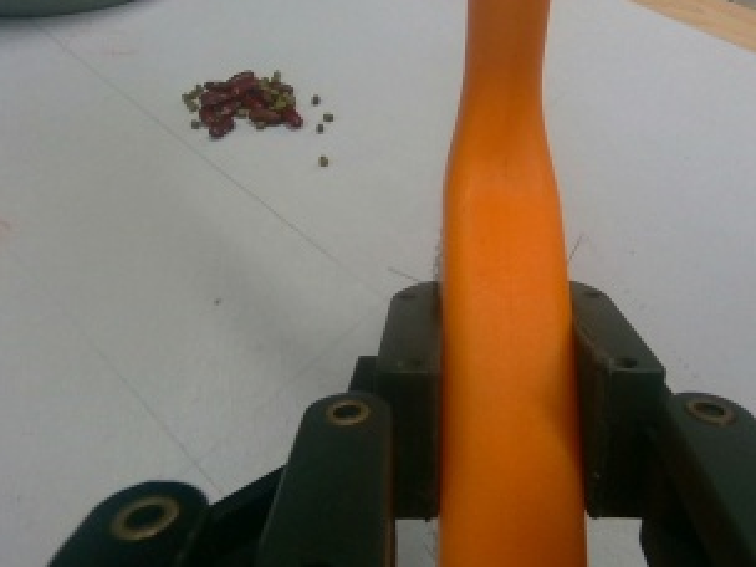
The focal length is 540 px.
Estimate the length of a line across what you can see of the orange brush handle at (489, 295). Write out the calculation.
Actual span ≈ 2.2 cm
Edge pixels: (443, 295), (568, 295)
Apparent span = 568 - 443 = 125 px
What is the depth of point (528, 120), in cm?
11.9
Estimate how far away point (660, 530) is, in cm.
7.2
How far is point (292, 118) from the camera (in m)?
0.29
